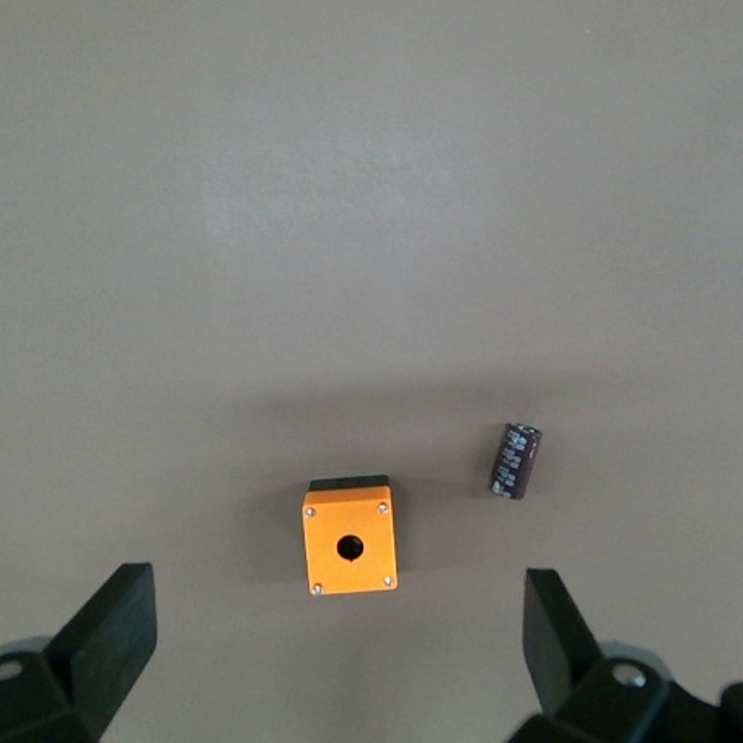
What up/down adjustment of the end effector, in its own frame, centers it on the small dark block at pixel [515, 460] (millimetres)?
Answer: The TCP, moving up or down in the gripper's own frame to center on the small dark block at pixel [515, 460], needs to go 74 millimetres down.
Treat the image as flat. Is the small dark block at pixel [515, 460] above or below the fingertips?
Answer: The small dark block at pixel [515, 460] appears above the fingertips in the image.
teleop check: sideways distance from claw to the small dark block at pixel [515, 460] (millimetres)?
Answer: Measured sideways from the fingers, the position of the small dark block at pixel [515, 460] is 125 millimetres to the right.
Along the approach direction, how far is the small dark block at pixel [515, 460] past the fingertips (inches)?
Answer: The approach-axis offset between the TCP and the small dark block at pixel [515, 460] is 14.6 inches.
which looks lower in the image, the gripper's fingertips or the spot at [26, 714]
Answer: In the image, the spot at [26, 714] appears lower than the gripper's fingertips.
